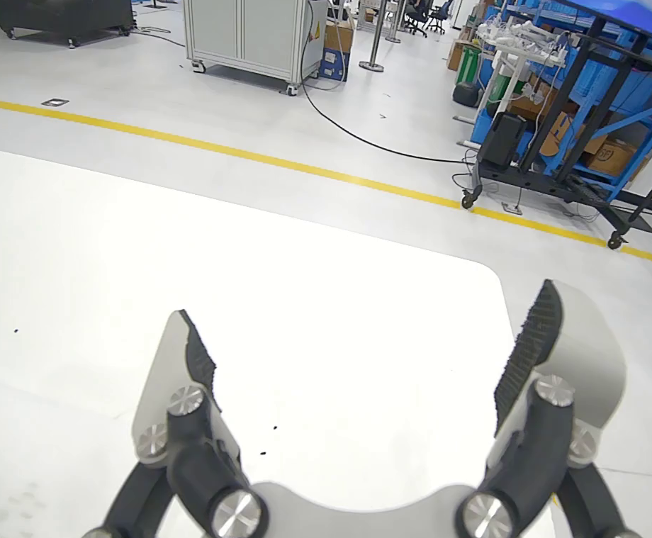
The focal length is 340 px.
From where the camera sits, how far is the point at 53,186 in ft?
1.432

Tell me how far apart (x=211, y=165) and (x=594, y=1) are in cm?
207.1

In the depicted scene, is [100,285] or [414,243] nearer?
[100,285]

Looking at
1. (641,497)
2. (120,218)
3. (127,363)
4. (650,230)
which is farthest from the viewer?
(650,230)

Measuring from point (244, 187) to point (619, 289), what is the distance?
2113mm

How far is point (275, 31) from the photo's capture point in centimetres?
279.8

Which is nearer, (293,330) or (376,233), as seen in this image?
(293,330)

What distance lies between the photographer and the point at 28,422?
0.768 feet

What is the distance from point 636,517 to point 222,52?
12.677ft

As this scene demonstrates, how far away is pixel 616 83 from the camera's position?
5.565ft

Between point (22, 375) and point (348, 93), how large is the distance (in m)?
3.643

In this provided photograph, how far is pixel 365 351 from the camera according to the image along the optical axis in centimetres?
31.7

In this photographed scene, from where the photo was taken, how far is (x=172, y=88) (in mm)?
2863

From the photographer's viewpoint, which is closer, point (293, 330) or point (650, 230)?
point (293, 330)

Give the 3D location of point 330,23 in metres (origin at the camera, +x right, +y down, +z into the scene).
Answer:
(0.062, -2.361, 3.316)

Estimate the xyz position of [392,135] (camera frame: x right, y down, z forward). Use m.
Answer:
(0.568, -1.078, 2.767)

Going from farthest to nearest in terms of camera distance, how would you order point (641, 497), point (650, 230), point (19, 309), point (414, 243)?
point (650, 230) → point (414, 243) → point (641, 497) → point (19, 309)

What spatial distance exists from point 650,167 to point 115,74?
4361 millimetres

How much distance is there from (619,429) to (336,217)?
1.513m

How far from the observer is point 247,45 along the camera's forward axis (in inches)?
115.27

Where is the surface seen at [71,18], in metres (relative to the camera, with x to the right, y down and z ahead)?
(-2.435, -2.393, 3.297)

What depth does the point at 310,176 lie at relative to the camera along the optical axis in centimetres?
211.4

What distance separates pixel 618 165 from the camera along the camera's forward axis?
7.665 feet
